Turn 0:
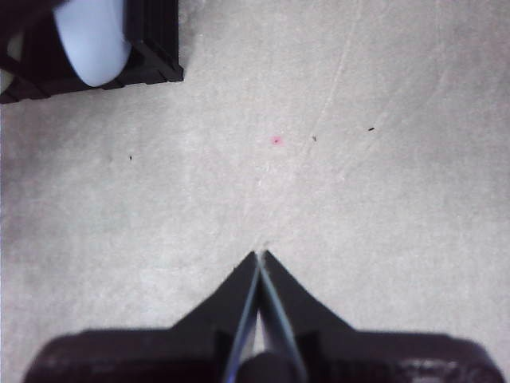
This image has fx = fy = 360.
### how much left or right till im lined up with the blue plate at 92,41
12.4 cm to the left

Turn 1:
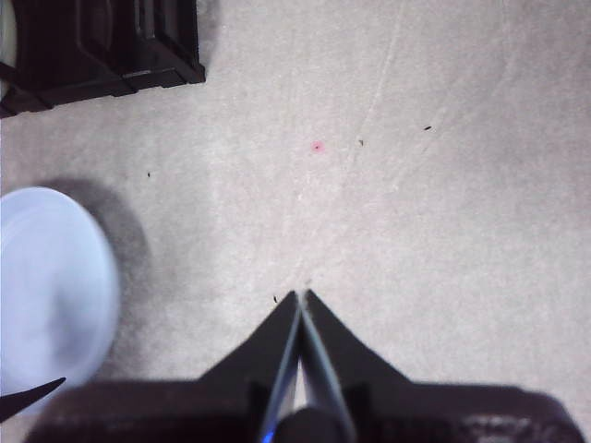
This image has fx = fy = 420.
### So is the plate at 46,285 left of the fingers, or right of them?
Left

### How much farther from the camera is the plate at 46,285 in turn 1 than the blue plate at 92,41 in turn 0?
13.5 cm

